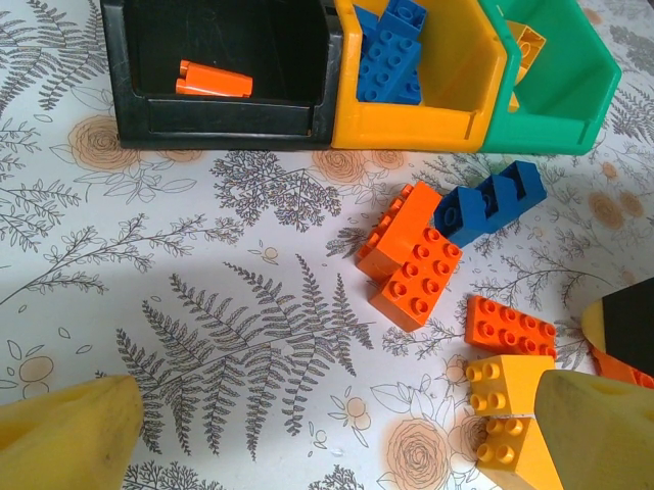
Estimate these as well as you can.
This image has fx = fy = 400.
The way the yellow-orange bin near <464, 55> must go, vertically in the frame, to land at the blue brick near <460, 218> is down.
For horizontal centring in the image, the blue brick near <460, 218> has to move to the left.
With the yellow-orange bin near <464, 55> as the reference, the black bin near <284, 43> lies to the left in the picture.
